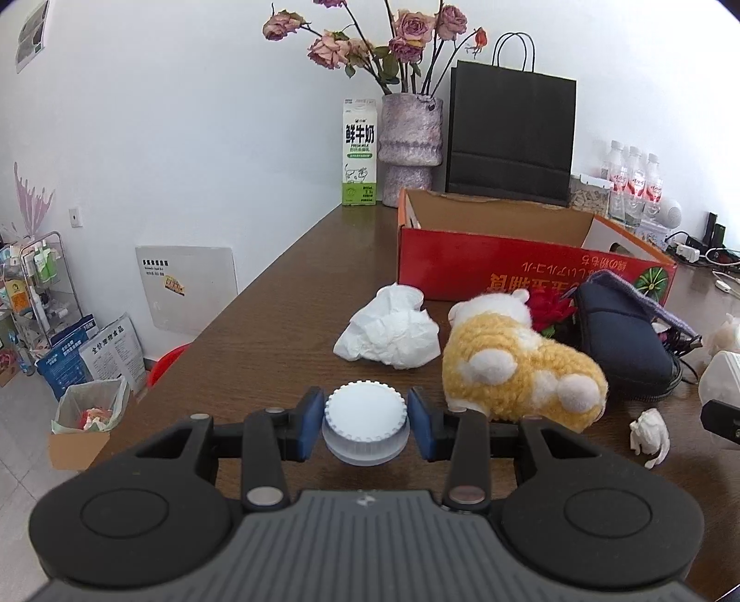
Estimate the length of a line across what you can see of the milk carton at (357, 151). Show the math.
Physical size ≈ 7.0 cm
Edge pixels: (342, 151), (376, 152)
Apparent size = √((376 − 342)² + (152 − 151)²) = 34 px
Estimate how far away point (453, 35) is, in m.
0.469
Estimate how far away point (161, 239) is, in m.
0.984
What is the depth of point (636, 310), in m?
0.223
